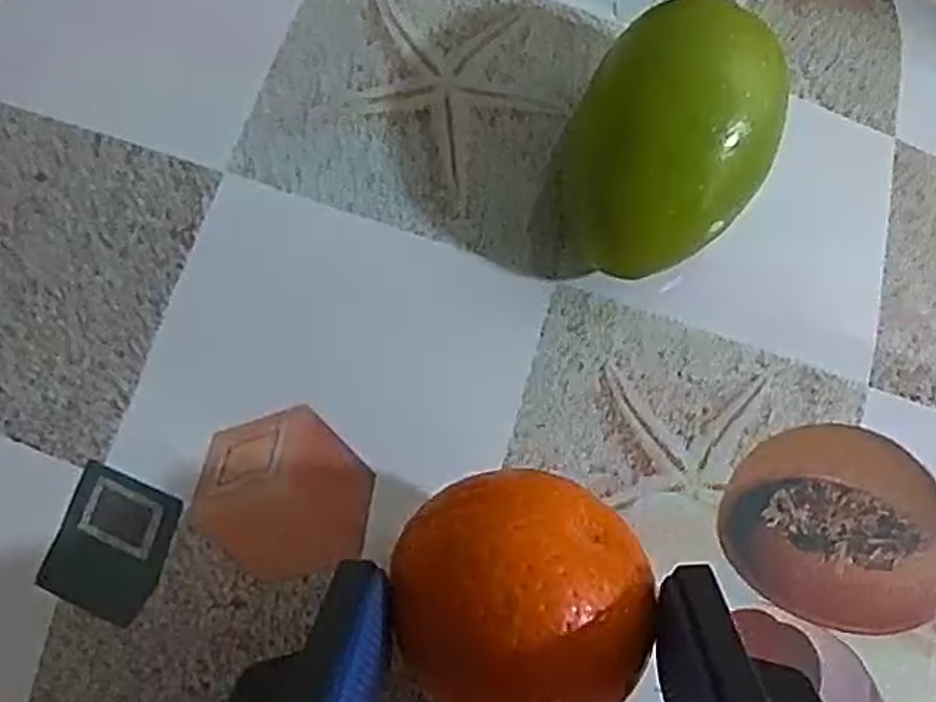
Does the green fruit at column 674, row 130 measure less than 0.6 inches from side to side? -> Nope
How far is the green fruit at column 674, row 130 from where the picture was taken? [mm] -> 148 millimeters
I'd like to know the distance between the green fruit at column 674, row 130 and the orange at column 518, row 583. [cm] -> 8.0 centimeters
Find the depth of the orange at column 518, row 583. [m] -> 0.109 meters
